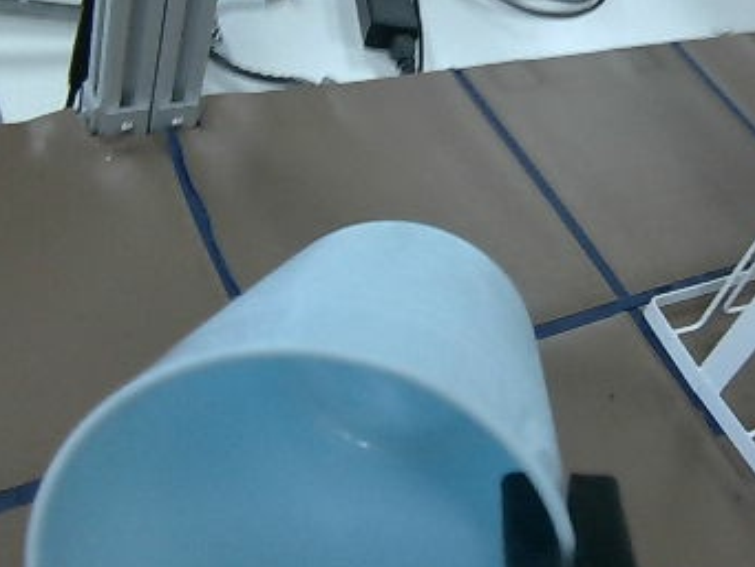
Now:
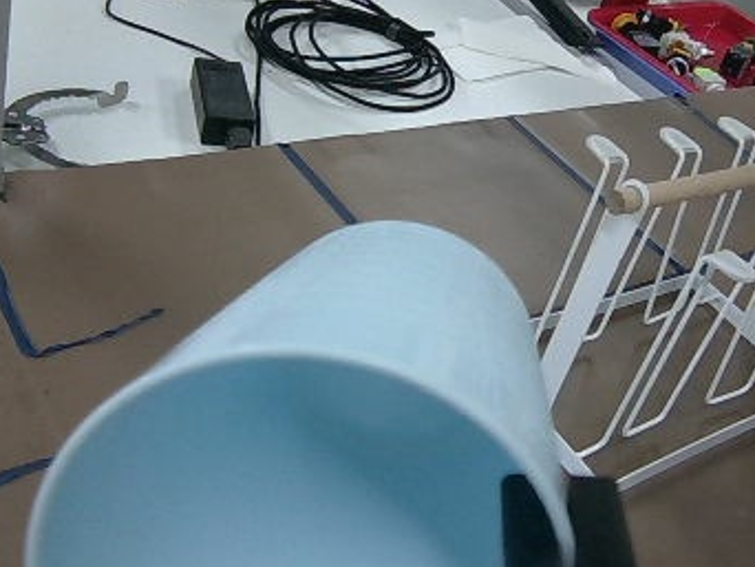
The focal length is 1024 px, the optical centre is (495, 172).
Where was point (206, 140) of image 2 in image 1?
[369, 45]
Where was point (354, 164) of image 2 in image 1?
[526, 96]
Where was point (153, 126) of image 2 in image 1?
[318, 27]
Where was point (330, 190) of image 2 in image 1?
[504, 127]
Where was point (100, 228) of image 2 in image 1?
[291, 161]
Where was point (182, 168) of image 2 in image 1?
[362, 95]
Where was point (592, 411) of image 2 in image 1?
out of view
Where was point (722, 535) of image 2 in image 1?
out of view
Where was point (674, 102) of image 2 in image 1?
out of view
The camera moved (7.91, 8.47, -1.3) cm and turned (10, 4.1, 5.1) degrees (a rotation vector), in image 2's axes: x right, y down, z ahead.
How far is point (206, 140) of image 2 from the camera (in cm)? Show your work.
Match in image 1: (369, 45)
Lens distortion: small
Without the rotation = (369, 45) rotated by (-10, -4.1, -5.1) degrees = (292, 239)
Shift in y = 239 - 140 = 99 px
Pixels from centre = 239 - 172 = 67 px
Depth = (focal length * move down - pixels from centre * move ahead) / shift = (1024 * 8.47 - 67 * (-1.3)) / 99 = (8673.28 - (-87.1)) / 99 = 8760.38 / 99 = 88.5 cm
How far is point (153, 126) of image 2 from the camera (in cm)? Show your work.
Match in image 1: (318, 27)
Lens distortion: small
Without the rotation = (318, 27) rotated by (-10, -4.1, -5.1) degrees = (239, 225)
Shift in y = 225 - 126 = 99 px
Pixels from centre = 225 - 172 = 53 px
Depth = (focal length * move down - pixels from centre * move ahead) / shift = (1024 * 8.47 - 53 * (-1.3)) / 99 = (8673.28 - (-68.9)) / 99 = 8742.18 / 99 = 88.3 cm
